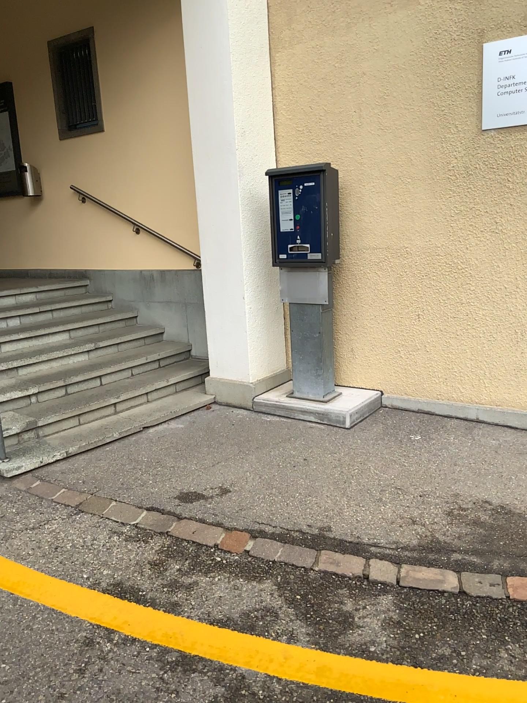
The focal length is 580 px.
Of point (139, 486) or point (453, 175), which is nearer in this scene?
point (139, 486)

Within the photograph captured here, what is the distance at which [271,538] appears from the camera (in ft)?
9.04

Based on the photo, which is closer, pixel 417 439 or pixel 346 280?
pixel 417 439

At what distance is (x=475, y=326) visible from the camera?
395cm

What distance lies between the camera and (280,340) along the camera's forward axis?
480 centimetres

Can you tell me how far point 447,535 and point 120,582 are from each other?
1.47 metres

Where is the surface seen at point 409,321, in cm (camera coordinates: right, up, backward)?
(106, 16, -422)

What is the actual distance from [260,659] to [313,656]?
18 cm

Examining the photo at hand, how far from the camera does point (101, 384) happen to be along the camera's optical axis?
4500mm

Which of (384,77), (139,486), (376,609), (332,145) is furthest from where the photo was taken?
(332,145)

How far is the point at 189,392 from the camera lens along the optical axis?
15.3ft

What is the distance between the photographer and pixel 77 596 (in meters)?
2.38

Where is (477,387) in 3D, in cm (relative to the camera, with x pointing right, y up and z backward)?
(149, -30, -403)

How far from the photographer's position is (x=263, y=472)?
3.41m

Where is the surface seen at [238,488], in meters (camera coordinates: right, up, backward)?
(-0.13, -0.80, -3.22)

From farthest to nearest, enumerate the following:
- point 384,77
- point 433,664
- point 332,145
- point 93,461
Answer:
1. point 332,145
2. point 384,77
3. point 93,461
4. point 433,664

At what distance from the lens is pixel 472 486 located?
312 cm

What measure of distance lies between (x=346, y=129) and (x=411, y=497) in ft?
8.51

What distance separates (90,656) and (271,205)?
3.08 meters

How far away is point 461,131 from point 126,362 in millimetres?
3059

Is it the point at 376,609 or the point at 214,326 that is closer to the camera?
the point at 376,609

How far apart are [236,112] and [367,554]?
306 centimetres

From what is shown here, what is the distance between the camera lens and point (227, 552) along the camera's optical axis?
268 centimetres
